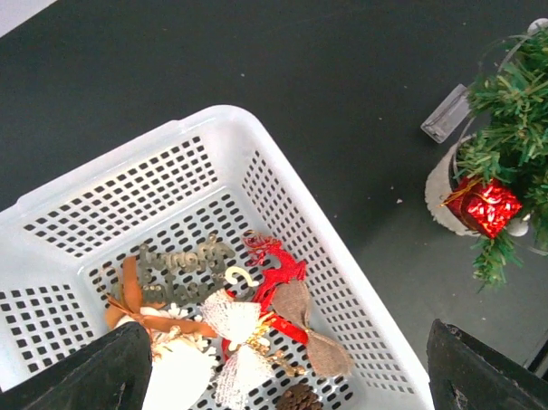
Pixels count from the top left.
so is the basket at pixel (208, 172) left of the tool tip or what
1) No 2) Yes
2
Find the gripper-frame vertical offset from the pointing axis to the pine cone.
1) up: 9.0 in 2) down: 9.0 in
2
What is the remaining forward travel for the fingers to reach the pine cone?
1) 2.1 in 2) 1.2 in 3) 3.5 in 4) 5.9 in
4
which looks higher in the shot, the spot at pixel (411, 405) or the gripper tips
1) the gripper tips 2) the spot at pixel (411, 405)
1
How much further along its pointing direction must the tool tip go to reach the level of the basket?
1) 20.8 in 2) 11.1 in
2
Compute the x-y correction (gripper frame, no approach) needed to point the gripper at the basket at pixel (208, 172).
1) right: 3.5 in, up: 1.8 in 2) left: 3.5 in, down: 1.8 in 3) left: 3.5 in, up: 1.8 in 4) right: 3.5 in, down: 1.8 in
2
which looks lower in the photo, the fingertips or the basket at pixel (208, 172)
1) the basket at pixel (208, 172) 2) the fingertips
2
